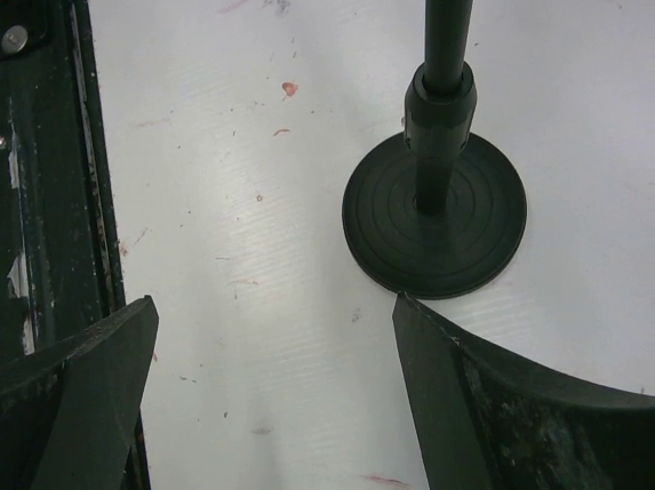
how much left or right till im lined up with the stand at x=434, y=199
In centimetres, please.
=> right by 8.5 cm
